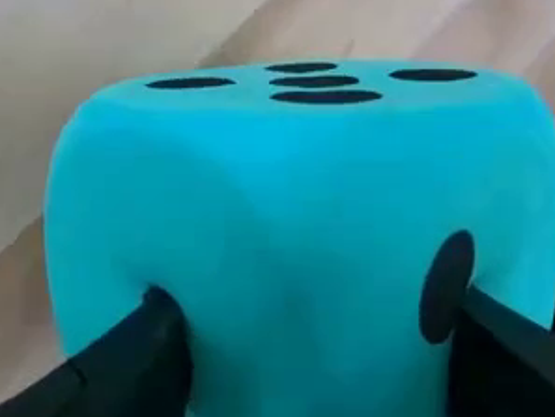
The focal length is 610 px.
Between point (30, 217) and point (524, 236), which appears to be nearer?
point (524, 236)

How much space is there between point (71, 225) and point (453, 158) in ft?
0.217

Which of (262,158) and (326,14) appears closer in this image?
(262,158)

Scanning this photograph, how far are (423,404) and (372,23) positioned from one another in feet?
0.394

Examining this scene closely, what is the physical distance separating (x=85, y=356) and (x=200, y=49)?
93mm

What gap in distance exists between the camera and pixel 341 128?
0.080 metres

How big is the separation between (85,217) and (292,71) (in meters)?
0.054

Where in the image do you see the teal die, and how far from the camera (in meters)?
(299,264), 0.078 meters

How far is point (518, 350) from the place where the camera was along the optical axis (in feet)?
0.256

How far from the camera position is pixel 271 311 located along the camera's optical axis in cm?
8.0

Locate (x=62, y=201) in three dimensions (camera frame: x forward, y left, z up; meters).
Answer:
(0.109, 0.039, 0.001)

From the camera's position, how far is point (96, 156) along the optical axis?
99 millimetres

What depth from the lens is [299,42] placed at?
164 millimetres

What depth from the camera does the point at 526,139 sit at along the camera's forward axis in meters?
0.106

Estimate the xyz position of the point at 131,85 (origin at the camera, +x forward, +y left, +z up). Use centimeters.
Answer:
(11.9, 2.9, 2.5)

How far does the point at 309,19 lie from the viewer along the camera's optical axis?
16.4cm

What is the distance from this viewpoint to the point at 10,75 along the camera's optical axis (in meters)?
0.125

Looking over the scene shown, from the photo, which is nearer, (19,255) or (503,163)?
(503,163)
